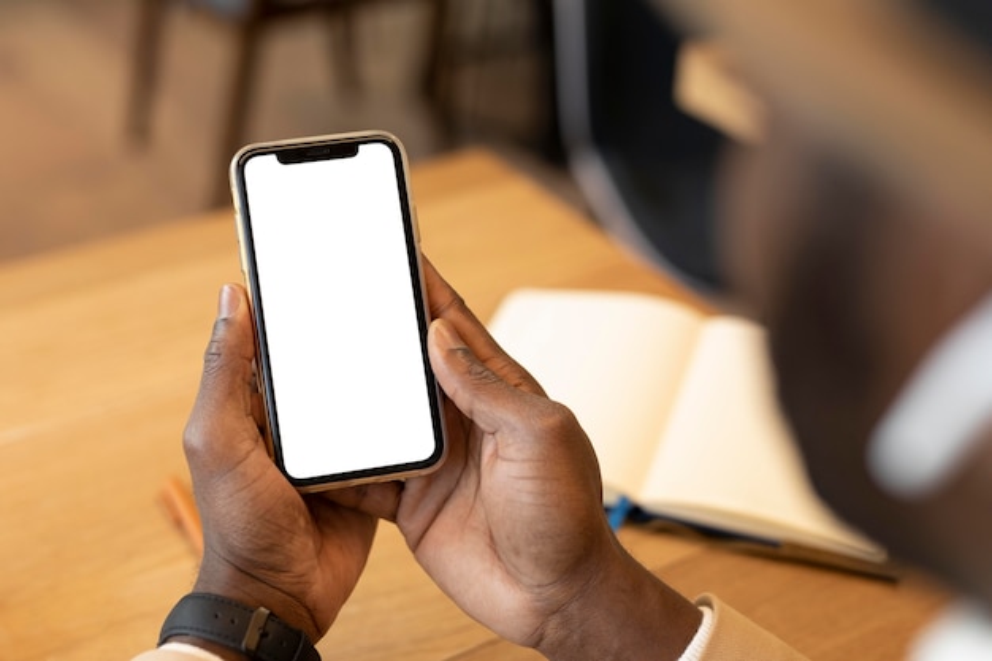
The actual length of the open notebook is close to 27.0 centimeters.
